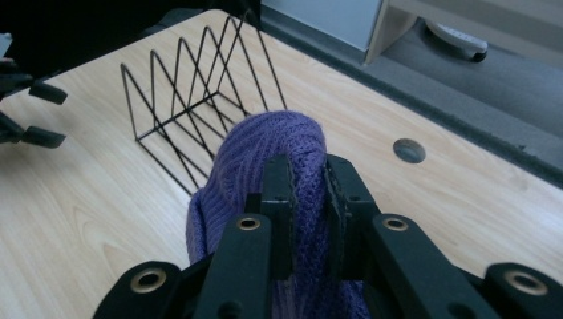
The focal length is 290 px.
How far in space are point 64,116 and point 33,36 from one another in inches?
44.64

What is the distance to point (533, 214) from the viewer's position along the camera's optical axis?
0.377 meters

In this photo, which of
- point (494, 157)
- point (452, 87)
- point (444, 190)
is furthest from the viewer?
point (452, 87)

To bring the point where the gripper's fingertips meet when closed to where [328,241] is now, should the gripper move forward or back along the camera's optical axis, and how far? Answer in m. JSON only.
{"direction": "back", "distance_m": 0.023}

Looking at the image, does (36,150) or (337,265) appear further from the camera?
(36,150)

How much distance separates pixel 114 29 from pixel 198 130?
4.619 feet

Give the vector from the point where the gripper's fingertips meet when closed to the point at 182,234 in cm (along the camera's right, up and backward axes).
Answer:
(-12.7, -8.4, -23.2)

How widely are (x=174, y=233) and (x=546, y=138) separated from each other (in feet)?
5.275

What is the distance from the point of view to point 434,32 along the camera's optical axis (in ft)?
5.378

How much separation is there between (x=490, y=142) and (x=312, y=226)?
4.821ft

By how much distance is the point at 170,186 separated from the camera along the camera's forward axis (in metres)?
0.384

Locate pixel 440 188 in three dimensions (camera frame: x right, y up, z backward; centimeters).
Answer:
(22.1, -4.0, -39.8)

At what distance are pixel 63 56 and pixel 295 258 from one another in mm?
1717

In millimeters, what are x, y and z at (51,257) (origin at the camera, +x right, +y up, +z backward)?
(-261, -111, -325)

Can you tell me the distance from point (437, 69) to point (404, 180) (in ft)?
4.664

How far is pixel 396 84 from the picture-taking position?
1463 millimetres

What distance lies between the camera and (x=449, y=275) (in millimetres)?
54

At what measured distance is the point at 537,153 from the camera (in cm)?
121.6

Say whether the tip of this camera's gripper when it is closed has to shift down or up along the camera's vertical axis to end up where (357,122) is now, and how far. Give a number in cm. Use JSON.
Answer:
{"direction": "up", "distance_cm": 6.5}

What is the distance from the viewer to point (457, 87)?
146.1cm

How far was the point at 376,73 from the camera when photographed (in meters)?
1.509

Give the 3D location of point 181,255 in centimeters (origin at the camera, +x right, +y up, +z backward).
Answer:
(-11.4, -11.0, -32.9)

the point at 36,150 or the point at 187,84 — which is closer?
the point at 36,150

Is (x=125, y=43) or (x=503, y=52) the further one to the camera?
(x=503, y=52)

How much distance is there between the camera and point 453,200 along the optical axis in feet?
1.271

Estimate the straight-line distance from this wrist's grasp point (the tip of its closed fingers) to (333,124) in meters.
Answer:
0.367

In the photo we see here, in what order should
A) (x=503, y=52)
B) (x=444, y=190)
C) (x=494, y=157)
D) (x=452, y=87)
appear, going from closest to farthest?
1. (x=444, y=190)
2. (x=494, y=157)
3. (x=452, y=87)
4. (x=503, y=52)
